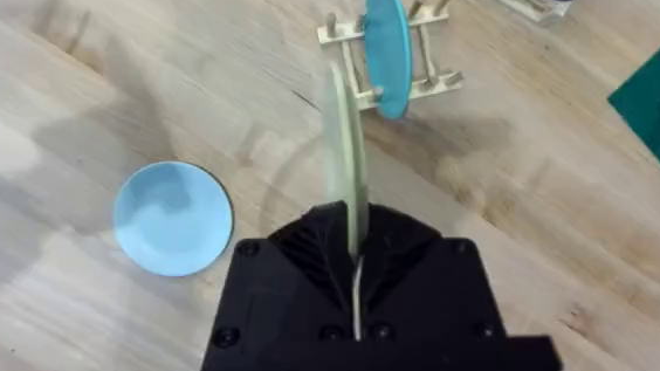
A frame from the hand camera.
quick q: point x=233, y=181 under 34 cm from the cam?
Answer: No
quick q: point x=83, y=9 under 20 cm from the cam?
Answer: No
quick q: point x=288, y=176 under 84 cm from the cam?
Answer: Yes
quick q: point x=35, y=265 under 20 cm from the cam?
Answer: No
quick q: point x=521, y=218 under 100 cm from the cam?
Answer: Yes
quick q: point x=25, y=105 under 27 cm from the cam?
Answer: No
